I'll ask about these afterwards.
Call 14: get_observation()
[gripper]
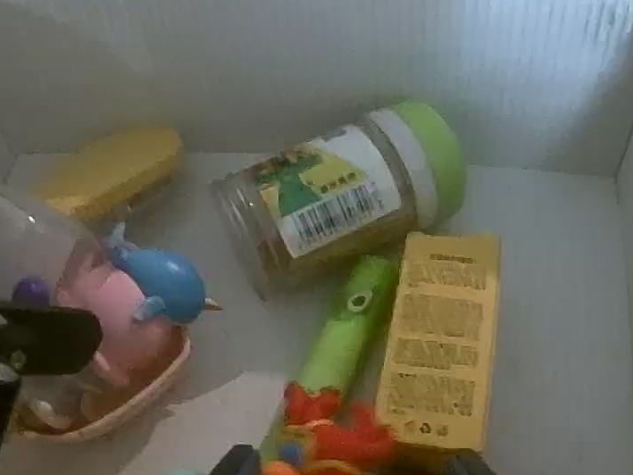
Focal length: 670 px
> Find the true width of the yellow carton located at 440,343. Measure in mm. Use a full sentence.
Measured across, the yellow carton located at 440,343 comes to 32 mm.
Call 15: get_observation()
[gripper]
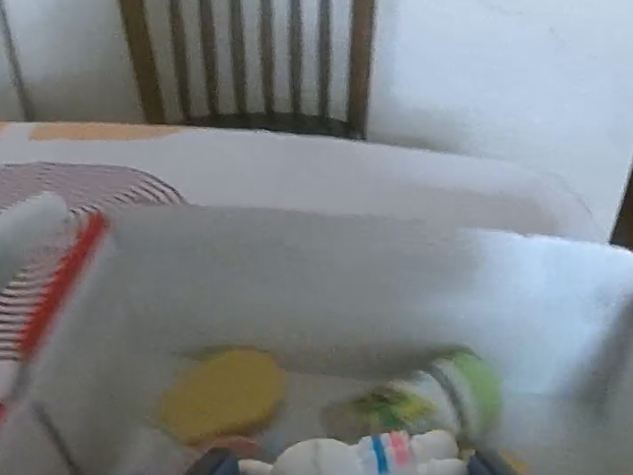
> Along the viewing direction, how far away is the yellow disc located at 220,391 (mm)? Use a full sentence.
The yellow disc located at 220,391 appears at a camera distance of 350 mm.
